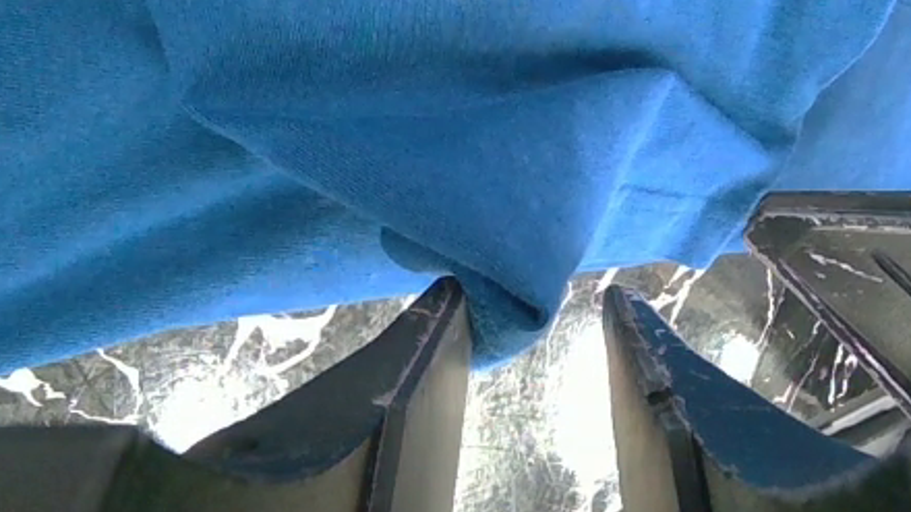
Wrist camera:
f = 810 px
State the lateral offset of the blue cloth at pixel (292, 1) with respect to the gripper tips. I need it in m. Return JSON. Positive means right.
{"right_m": -0.045}
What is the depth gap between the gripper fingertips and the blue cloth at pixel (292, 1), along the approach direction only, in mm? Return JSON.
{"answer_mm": 39}
